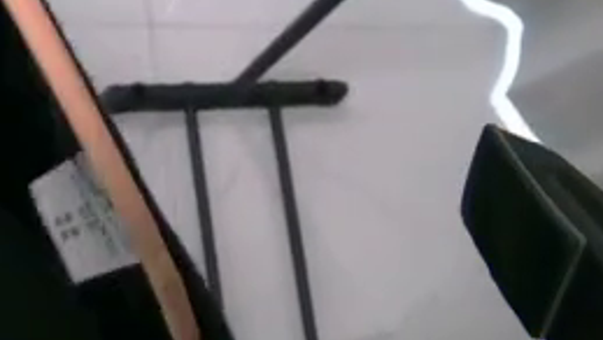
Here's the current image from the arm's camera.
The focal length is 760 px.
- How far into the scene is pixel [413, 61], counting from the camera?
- 1.35 metres
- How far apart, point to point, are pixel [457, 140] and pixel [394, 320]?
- 0.33 metres
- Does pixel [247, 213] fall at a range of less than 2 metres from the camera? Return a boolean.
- True
